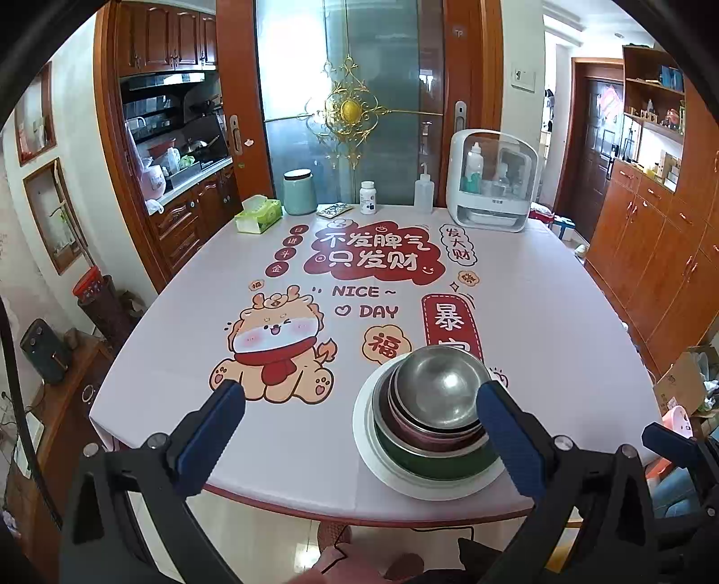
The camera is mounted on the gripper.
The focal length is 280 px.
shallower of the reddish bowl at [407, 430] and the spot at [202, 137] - The reddish bowl at [407, 430]
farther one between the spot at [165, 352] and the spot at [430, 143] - The spot at [430, 143]
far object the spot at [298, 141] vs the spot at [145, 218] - The spot at [145, 218]
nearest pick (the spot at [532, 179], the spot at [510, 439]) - The spot at [510, 439]
